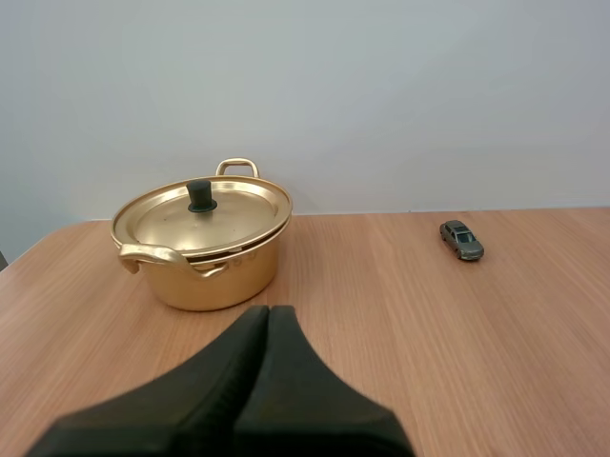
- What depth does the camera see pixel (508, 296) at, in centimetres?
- around 34.6 cm
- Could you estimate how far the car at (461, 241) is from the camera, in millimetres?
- around 410 mm
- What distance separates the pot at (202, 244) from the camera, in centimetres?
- around 30.6 cm
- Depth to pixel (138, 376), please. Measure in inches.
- around 11.0 in
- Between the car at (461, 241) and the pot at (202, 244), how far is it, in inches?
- around 10.9 in
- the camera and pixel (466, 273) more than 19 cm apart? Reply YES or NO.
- YES
